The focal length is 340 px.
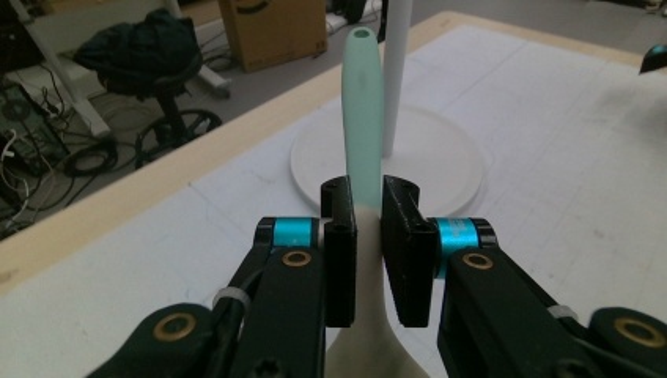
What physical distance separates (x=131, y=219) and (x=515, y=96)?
49.9cm

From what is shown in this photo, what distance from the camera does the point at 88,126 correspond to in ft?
4.780

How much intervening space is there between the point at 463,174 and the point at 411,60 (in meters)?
0.284

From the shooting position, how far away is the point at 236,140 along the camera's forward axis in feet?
1.390

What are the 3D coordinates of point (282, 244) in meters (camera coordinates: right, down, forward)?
(-0.012, 0.013, 0.081)

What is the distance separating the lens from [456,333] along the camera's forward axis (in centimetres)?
7.1

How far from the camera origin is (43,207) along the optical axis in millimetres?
1202

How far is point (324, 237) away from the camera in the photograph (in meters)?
0.077

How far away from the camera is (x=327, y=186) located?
0.103 meters

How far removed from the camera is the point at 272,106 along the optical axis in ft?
1.576

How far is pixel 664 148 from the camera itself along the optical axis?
38.7 centimetres

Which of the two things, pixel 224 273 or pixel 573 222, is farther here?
pixel 573 222

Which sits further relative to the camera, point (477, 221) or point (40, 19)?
point (40, 19)

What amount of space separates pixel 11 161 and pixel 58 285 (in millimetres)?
1394

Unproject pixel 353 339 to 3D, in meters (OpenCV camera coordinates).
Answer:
(0.006, 0.045, 0.101)

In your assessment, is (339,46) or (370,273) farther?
(339,46)

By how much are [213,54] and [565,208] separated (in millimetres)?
2171

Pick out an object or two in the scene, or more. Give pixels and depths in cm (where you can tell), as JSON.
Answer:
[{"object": "mint spatula", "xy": [361, 111]}, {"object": "white stand", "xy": [397, 74], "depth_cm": 30.8}]
